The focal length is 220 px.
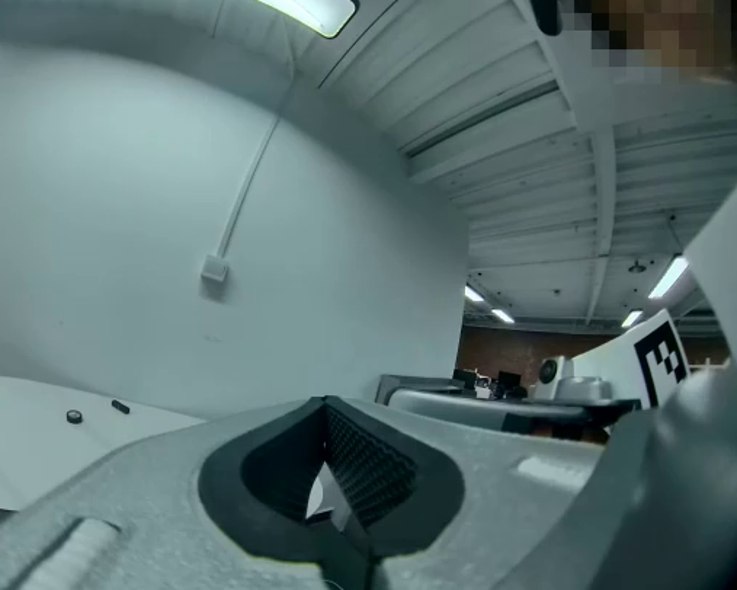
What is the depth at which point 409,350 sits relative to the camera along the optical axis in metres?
1.521

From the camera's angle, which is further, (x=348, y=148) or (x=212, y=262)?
(x=348, y=148)

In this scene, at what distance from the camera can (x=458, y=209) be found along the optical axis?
2.185m

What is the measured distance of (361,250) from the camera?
1245 mm

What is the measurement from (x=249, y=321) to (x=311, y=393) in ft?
1.555

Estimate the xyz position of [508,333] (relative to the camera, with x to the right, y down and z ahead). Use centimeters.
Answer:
(399.2, 108.8, 587.8)

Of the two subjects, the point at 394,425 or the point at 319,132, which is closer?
the point at 394,425

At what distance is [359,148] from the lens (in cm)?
127.5

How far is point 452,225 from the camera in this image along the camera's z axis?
2047 millimetres

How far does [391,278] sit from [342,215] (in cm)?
50.5

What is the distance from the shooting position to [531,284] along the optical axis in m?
3.796

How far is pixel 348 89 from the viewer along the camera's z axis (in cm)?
110.2

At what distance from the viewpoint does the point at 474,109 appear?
1109mm

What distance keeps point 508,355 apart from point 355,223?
256.38 inches

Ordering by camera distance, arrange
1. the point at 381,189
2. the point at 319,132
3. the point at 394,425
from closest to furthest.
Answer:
the point at 394,425 → the point at 319,132 → the point at 381,189

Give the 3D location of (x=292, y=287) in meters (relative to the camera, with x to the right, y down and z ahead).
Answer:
(-0.344, -0.036, 0.958)

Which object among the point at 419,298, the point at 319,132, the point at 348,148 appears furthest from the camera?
the point at 419,298

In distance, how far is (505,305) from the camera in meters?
5.113

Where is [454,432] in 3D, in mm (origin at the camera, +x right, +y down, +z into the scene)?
(34, 52, 76)

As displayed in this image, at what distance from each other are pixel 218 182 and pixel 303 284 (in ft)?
1.950

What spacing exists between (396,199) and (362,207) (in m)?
0.348

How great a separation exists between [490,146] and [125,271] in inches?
78.34

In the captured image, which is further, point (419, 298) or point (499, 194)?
point (499, 194)
